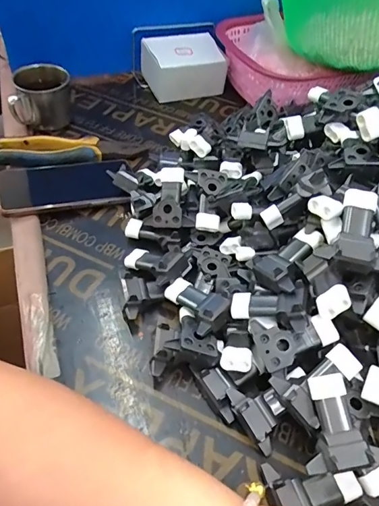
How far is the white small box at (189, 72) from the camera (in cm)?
66.7
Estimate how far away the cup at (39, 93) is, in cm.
58.0
